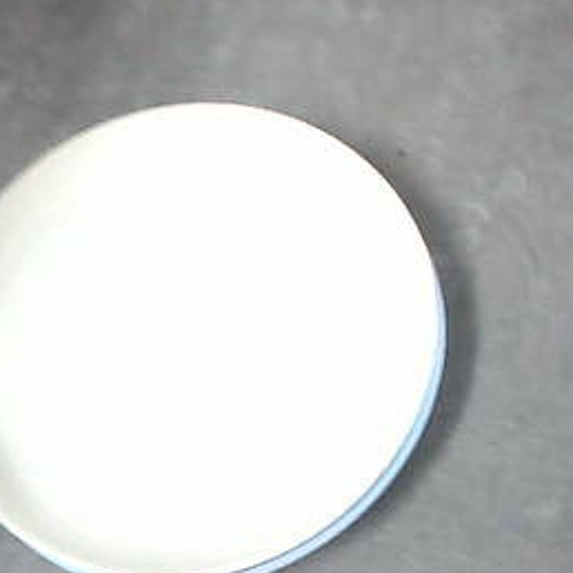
(1) Could you tell me whether the white plate would fit into a gap 3.7 inches wide?
A) Yes B) No
Solution: B
(2) Depth of the white plate from the viewer?
A) 16.6 inches B) 11.3 inches C) 24.5 inches
Solution: A
